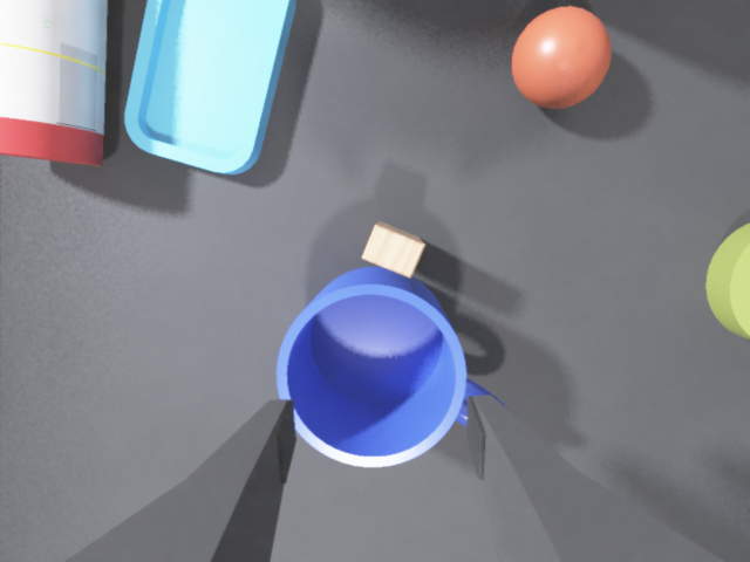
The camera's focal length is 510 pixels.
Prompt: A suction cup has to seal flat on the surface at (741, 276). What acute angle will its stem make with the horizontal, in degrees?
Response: 90 degrees

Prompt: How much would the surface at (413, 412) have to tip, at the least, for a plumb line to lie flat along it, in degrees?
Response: 0 degrees

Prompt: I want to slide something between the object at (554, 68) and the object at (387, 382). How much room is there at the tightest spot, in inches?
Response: 4 in

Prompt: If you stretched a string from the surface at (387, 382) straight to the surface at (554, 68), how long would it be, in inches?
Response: 7 in

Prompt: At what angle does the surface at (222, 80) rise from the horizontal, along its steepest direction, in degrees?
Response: 0 degrees

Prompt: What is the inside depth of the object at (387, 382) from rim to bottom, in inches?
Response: 2 in

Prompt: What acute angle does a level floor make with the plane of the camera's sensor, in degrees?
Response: 8 degrees

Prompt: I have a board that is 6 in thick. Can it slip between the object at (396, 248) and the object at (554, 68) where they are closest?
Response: No

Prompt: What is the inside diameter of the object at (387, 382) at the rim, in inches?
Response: 3 in

